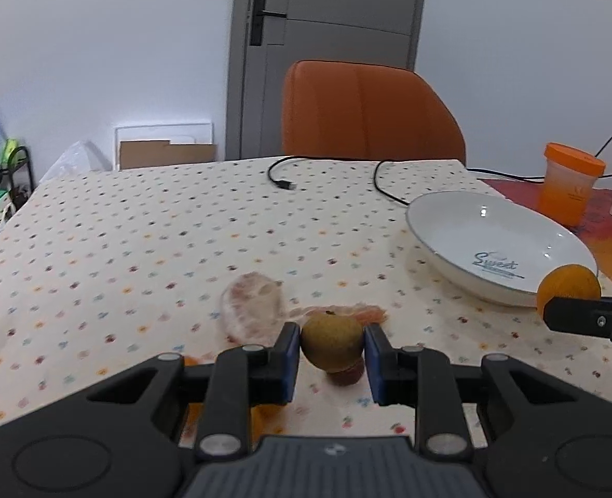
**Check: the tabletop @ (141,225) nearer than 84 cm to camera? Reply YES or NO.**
YES

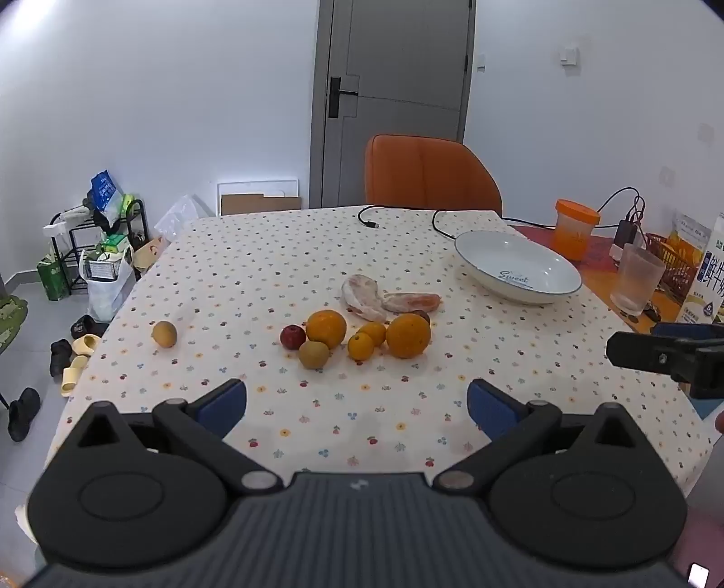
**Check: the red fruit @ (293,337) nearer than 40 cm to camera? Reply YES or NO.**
YES

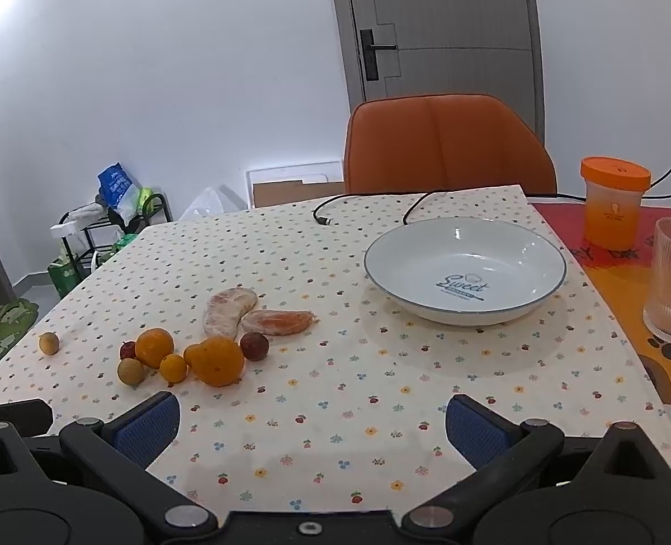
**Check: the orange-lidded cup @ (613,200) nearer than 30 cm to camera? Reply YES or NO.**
NO

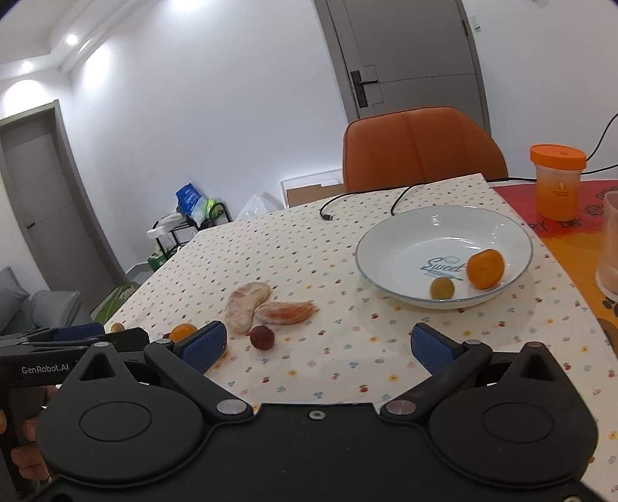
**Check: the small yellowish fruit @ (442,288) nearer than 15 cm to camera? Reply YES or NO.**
NO

